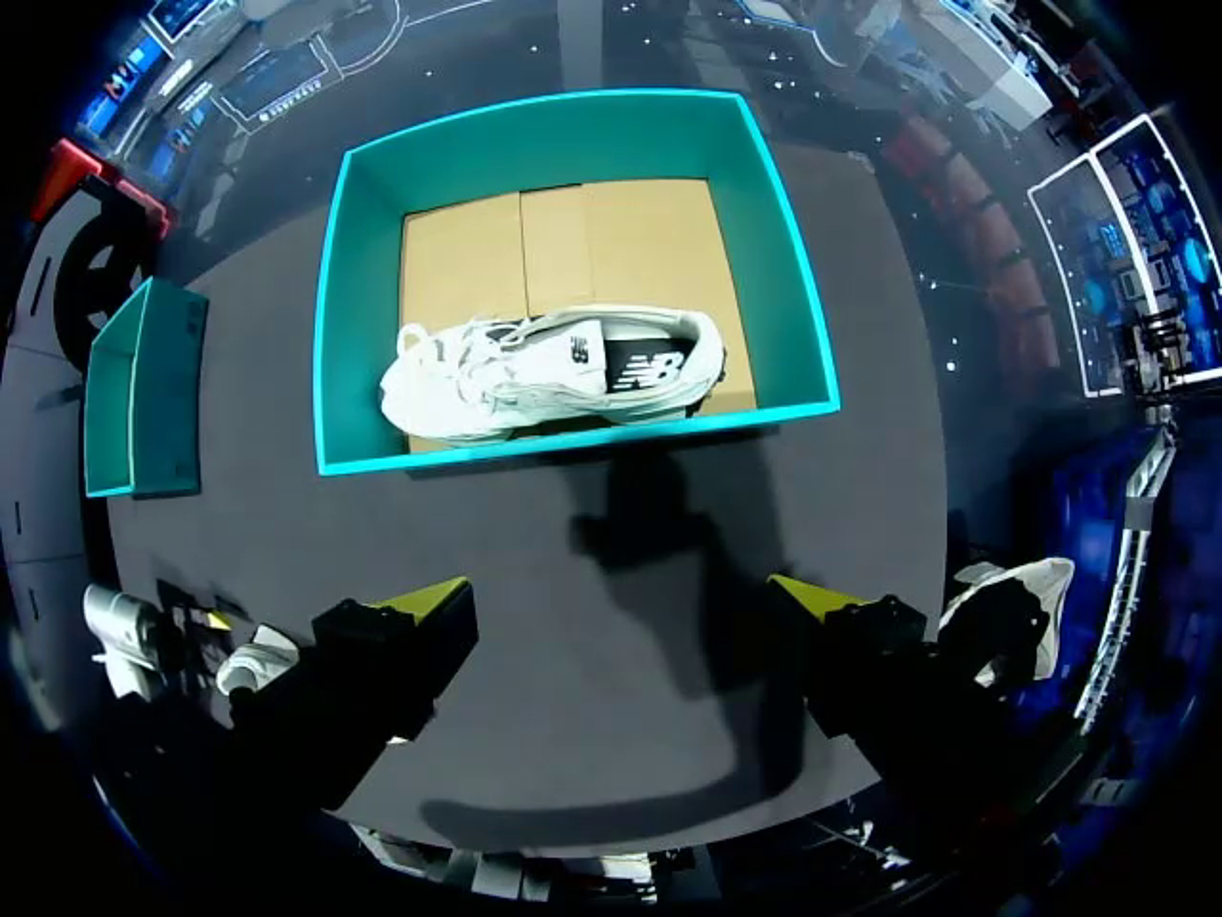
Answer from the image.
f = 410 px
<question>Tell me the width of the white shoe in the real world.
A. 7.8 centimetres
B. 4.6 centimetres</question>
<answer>A. 7.8 centimetres</answer>
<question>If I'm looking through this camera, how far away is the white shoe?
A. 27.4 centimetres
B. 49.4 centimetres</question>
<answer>A. 27.4 centimetres</answer>
